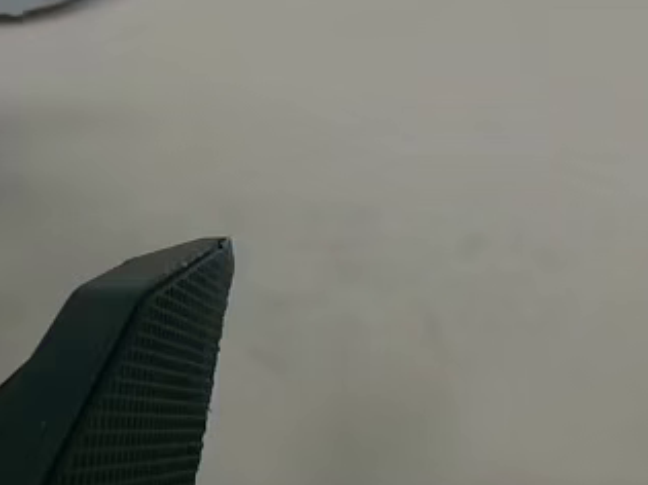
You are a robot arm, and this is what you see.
The picture puts the spot at (474, 362) at a depth of 20.5 cm.
The depth of the spot at (204, 257) is 9.7 cm.
In this photo, of the spot at (40, 356) and the spot at (29, 27), the more distant one is the spot at (29, 27).
The spot at (474, 362) and the spot at (40, 356) are 14.7 cm apart.
